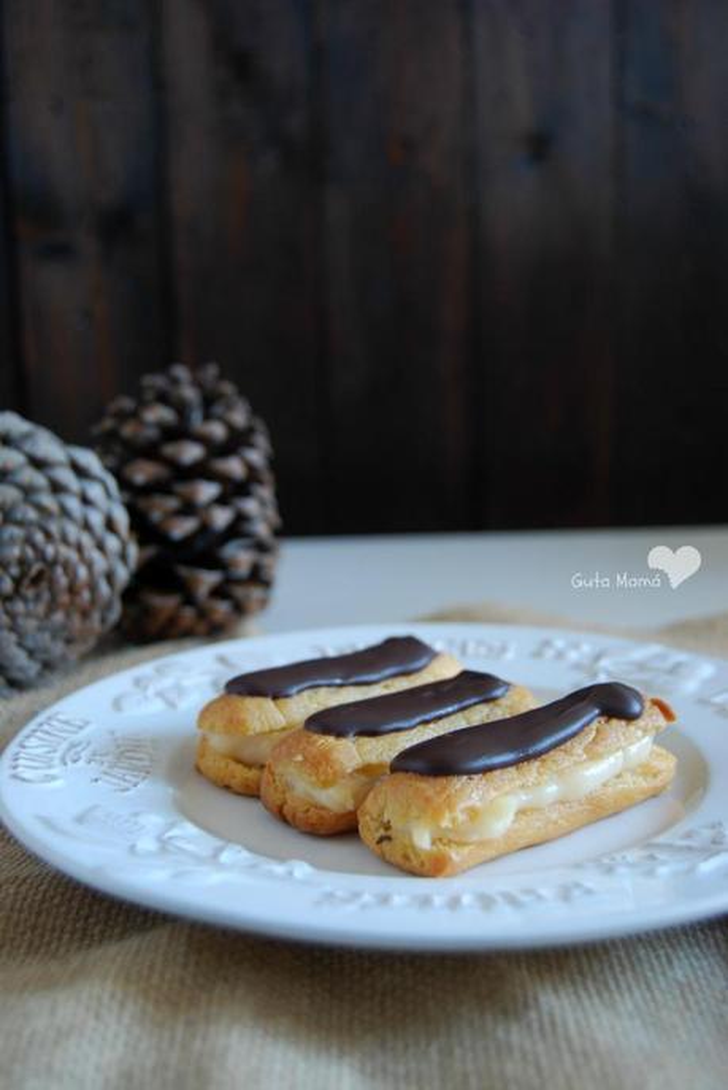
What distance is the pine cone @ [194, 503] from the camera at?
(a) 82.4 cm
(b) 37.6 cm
(a) 82.4 cm

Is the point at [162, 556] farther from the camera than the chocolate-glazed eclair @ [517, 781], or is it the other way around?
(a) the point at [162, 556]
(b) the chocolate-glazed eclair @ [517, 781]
(a) the point at [162, 556]

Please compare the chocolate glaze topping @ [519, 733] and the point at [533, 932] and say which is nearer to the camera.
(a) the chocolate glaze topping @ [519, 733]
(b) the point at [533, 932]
(b) the point at [533, 932]

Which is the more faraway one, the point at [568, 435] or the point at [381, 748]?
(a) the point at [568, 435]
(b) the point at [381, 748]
(a) the point at [568, 435]

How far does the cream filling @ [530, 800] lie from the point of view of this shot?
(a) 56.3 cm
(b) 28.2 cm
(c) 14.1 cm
(a) 56.3 cm

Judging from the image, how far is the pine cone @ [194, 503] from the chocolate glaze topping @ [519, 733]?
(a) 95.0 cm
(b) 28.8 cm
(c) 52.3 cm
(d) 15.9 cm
(b) 28.8 cm

